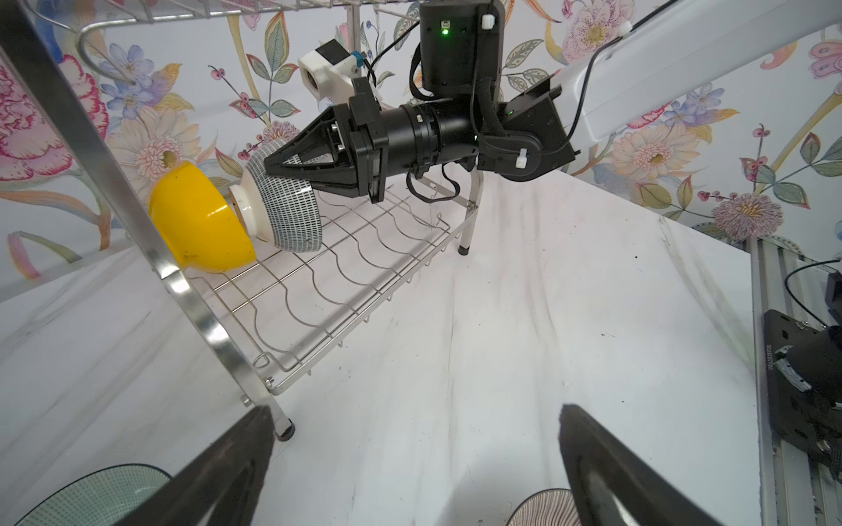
Counting only the direction the gripper points, the navy bowl at <287, 214> is ahead of the jaw tips by 20 centimetres.
To bring the tool in line with the yellow bowl at <195, 218>, nudge it left.
To reach the pale green bowl at <91, 492>, the hand has to go left.
To reach the dish rack at <319, 292>, the hand has to go left.
The arm's lateral step to align the jaws with the navy bowl at <287, 214> is 12 centimetres left.
